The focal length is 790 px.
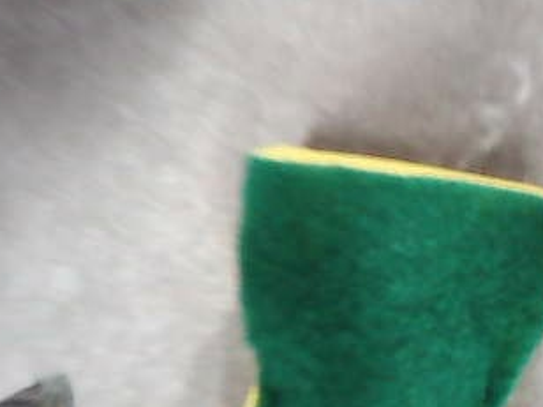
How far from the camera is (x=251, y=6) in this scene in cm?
19.9

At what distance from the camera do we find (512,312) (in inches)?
6.07

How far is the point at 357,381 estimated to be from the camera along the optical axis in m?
0.154

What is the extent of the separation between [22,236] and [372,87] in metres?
0.095

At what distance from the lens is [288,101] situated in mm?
196

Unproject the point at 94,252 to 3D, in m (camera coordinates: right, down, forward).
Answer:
(-0.044, 0.012, 0.204)

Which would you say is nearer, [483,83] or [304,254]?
[304,254]

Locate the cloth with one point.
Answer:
[385, 397]

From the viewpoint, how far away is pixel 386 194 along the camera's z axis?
15.4 cm

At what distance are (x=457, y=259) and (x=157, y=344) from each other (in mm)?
84

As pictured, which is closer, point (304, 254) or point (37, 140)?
point (304, 254)

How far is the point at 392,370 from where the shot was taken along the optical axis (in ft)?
0.505

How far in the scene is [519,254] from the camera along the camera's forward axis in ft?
0.504

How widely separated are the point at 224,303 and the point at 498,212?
75 mm

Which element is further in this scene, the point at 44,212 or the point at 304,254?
the point at 44,212

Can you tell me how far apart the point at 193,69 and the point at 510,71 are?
0.254ft

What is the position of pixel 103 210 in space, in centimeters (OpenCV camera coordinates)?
(-4.2, 0.2, 20.4)

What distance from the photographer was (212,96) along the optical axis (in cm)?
20.0
